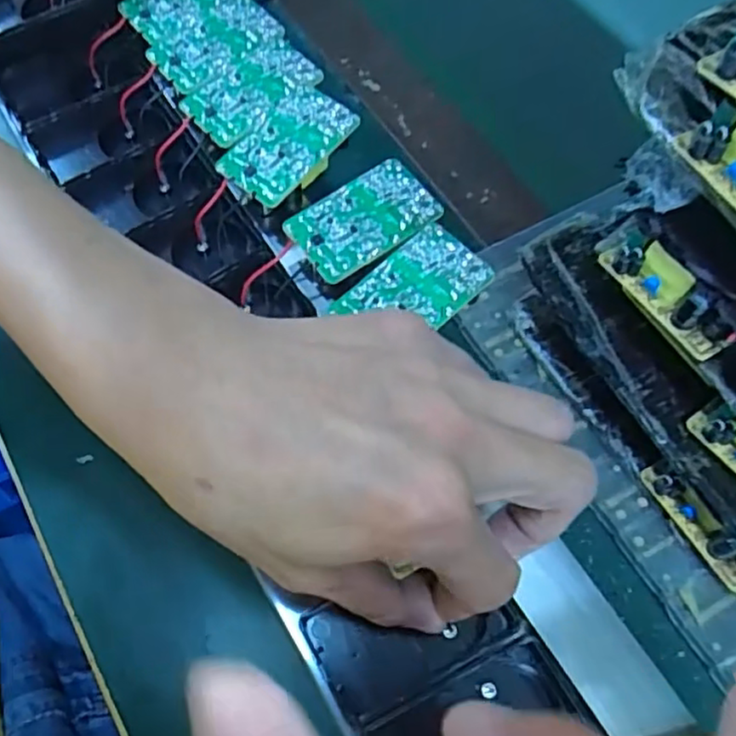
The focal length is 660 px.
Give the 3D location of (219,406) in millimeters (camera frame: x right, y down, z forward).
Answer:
(-41, 11, 175)

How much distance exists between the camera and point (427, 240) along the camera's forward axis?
290mm

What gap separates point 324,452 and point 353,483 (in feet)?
0.04

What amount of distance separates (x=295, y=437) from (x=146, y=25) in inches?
10.76

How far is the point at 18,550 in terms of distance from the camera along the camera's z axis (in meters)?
0.45

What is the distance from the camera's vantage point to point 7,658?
362mm

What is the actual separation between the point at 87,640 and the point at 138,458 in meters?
0.17

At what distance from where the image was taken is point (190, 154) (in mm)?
326

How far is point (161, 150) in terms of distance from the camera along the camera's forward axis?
32.1 cm

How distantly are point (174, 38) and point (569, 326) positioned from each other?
24.5cm

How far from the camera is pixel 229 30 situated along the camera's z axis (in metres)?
0.34

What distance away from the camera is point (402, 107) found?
1.481 feet

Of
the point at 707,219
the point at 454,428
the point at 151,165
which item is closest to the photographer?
the point at 454,428

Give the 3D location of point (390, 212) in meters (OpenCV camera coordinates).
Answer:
(0.008, -0.067, 0.300)

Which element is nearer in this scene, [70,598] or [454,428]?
[454,428]

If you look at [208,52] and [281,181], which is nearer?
[281,181]

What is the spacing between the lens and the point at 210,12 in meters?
0.35

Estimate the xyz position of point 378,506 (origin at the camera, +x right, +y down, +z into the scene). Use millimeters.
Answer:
(2, 37, 171)

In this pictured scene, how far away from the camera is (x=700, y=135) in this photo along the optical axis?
0.851ft

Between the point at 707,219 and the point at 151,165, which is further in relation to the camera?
the point at 151,165

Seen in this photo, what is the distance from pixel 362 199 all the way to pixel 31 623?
1.091 feet

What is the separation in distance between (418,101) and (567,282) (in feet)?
0.60

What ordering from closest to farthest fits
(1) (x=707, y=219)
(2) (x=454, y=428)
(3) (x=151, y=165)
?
(2) (x=454, y=428) < (1) (x=707, y=219) < (3) (x=151, y=165)
